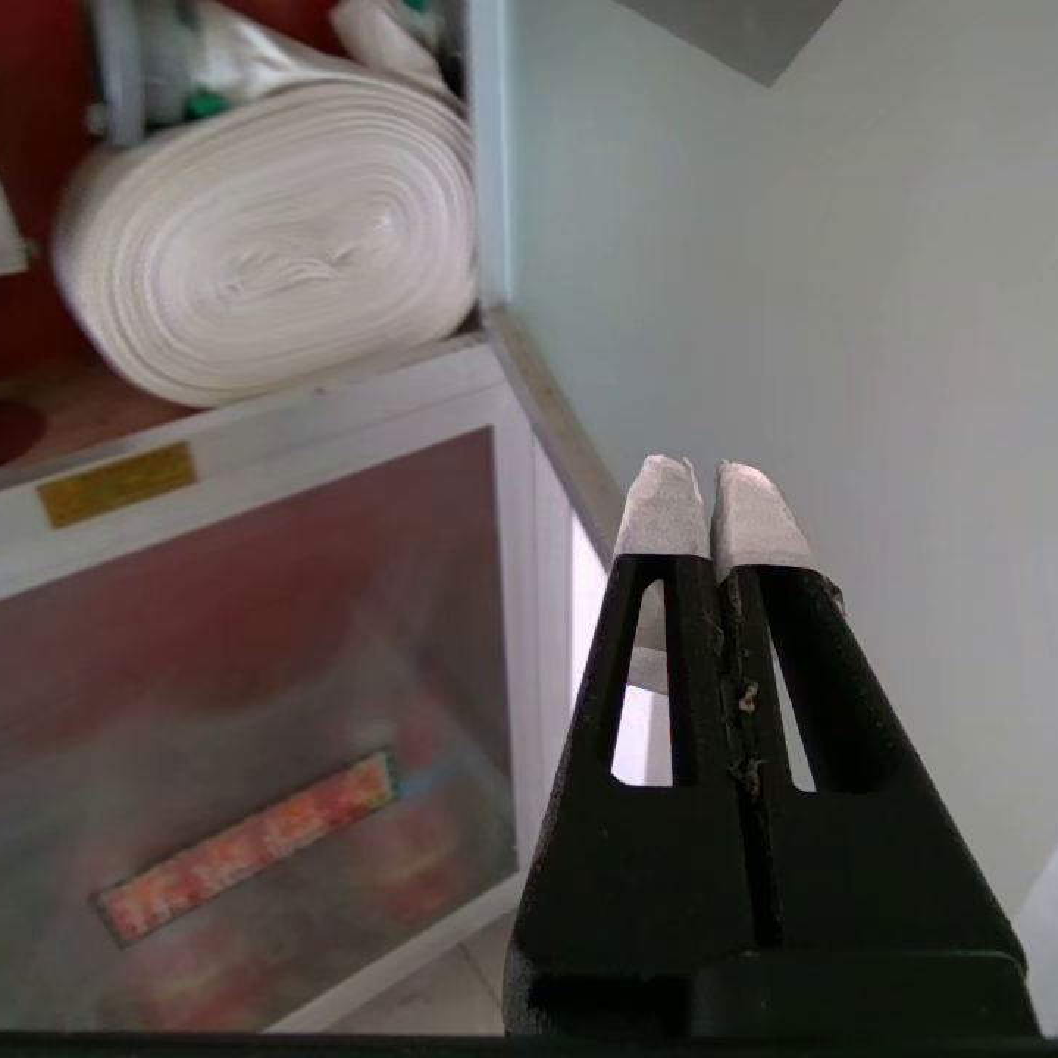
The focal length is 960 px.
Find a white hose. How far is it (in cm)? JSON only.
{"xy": [263, 254], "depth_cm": 62.8}
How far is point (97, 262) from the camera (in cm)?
57.5
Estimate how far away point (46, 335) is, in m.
0.691
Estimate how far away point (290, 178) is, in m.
0.614
